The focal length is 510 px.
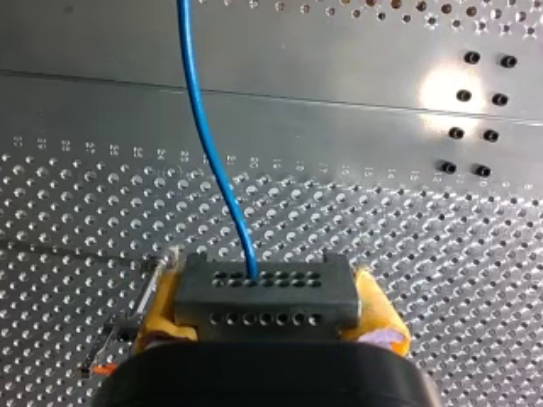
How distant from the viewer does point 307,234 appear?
0.460 meters

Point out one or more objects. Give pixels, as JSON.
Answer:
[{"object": "connector", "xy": [267, 297]}]

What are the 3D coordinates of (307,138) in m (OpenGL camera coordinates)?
(0.031, 0.055, -0.436)

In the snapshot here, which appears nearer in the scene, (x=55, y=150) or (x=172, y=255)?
(x=55, y=150)

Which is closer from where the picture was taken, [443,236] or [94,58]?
[94,58]

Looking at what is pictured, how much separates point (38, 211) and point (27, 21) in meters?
0.157

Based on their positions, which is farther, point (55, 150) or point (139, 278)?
point (139, 278)

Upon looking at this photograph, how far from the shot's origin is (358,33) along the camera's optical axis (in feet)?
1.354

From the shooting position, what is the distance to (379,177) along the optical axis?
447 millimetres

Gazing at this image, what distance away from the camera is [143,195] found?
0.445 m

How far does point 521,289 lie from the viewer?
0.483 m

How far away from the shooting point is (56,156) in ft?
1.420

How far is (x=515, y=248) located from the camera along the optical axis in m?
0.470

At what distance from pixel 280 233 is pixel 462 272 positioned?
173 mm

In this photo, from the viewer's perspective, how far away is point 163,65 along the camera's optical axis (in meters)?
0.415

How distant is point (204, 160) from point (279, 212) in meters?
0.080

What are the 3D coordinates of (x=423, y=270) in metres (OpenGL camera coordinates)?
(0.140, -0.062, -0.475)

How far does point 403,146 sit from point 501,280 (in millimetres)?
162
